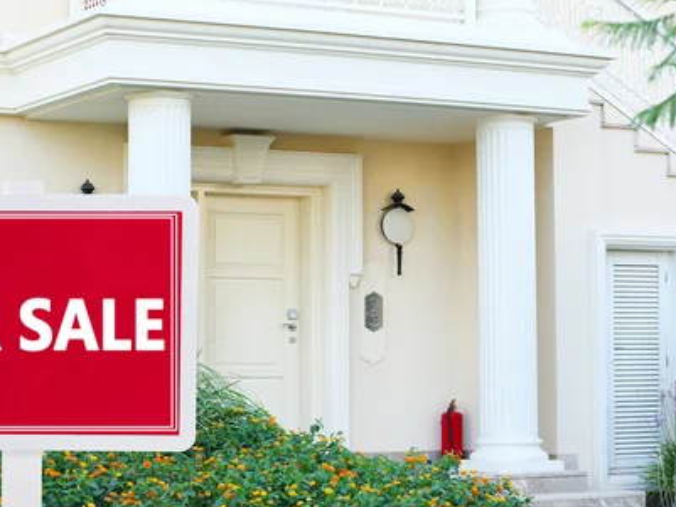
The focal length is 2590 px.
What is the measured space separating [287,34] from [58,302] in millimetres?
14043

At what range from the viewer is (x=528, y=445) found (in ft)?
62.6

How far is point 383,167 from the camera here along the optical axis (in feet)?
70.7

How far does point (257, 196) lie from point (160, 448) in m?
17.5

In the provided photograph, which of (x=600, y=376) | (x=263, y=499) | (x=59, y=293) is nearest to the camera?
(x=59, y=293)

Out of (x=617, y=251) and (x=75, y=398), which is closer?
(x=75, y=398)

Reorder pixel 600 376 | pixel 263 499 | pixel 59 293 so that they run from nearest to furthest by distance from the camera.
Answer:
1. pixel 59 293
2. pixel 263 499
3. pixel 600 376

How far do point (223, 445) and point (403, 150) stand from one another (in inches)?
310

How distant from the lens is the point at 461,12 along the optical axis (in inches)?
757

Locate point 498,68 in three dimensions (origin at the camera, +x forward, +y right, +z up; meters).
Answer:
(18.92, 1.17, 1.35)

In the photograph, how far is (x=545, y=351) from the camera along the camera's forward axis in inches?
816

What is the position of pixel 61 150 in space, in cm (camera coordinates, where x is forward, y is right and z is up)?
(1944, -208, 77)

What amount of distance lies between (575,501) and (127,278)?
1563cm

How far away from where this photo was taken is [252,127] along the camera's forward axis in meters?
20.3

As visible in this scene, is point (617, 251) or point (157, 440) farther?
point (617, 251)

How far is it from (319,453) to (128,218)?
9980mm

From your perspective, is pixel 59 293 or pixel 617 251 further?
pixel 617 251

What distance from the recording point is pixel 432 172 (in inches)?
861

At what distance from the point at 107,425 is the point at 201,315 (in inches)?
674

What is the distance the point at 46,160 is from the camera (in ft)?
63.4

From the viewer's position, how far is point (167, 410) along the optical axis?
368cm

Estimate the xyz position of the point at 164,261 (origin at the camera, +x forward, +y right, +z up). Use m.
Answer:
(3.71, -0.25, -0.01)

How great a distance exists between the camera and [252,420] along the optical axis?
49.0 feet
